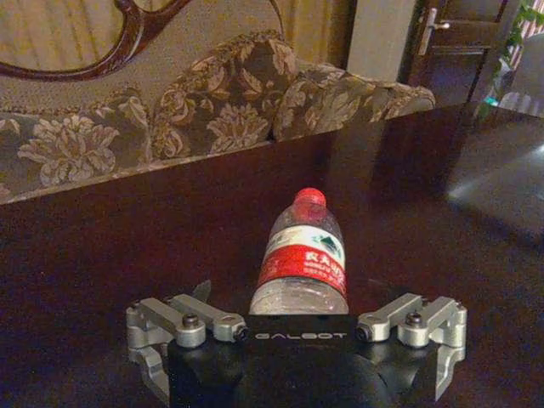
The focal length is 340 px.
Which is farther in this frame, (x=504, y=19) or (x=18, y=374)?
(x=504, y=19)

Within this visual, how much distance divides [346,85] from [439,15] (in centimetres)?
105.3

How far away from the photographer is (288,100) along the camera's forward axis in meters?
1.452

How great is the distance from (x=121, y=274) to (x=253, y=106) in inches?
51.67

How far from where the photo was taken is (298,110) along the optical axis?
136.4 centimetres

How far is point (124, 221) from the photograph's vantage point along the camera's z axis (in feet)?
1.121

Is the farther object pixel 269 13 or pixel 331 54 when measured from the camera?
pixel 331 54

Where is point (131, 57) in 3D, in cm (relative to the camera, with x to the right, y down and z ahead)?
(-60.0, -64.1, 140.7)

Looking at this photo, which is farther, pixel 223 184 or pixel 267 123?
pixel 267 123

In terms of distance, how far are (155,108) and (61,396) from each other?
52.13 inches

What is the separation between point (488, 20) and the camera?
6.730 feet

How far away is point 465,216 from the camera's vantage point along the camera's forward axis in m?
0.397

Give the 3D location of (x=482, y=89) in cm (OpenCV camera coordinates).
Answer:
(148.9, -84.8, 235.9)

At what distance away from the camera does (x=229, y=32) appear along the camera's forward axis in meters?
1.503

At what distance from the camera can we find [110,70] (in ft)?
4.500

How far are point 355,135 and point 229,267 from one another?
0.385 meters

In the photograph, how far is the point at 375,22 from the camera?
2.124 m

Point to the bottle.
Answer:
(302,256)
